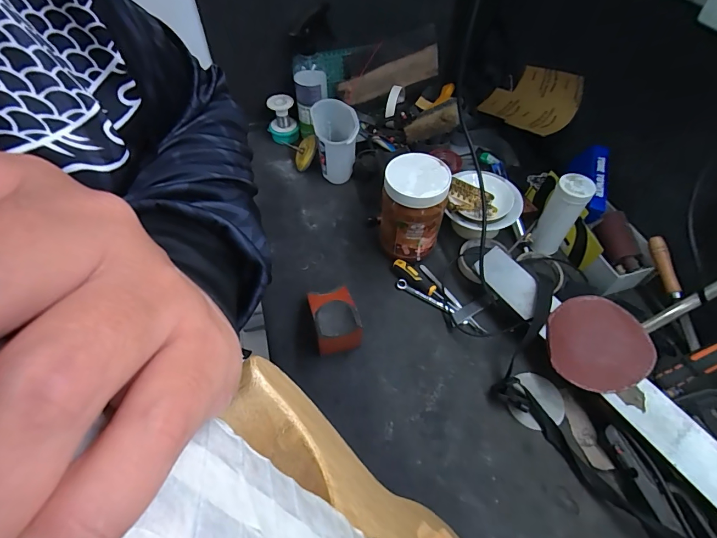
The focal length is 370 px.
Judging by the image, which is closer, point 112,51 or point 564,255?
point 112,51

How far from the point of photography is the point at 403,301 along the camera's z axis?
0.58 meters

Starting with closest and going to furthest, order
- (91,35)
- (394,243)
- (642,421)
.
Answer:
(91,35)
(642,421)
(394,243)

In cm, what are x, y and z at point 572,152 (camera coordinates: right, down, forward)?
(36.1, -19.6, 63.1)

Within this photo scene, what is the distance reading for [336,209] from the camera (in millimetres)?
700

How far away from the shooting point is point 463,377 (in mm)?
518

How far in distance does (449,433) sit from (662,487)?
0.766 ft

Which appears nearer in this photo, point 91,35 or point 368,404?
point 91,35

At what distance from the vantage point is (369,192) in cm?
72.0

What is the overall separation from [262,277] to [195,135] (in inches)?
4.46

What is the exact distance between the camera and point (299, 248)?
0.64 metres

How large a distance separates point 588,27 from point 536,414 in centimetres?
62.3

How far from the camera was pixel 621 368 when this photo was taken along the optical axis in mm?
447

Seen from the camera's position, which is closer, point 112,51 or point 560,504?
point 112,51

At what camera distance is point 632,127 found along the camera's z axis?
54.3cm

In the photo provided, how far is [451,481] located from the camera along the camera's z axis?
44.2 cm

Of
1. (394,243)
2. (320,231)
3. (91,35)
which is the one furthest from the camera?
(320,231)

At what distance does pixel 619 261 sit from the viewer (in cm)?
57.0

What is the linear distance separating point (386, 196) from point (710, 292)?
0.40 meters

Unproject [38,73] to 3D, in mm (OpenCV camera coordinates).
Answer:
(-111, -68, 130)

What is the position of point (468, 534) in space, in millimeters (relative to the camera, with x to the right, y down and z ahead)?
(121, 291, 411)

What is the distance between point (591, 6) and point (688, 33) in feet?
0.64

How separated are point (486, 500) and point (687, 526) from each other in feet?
0.67
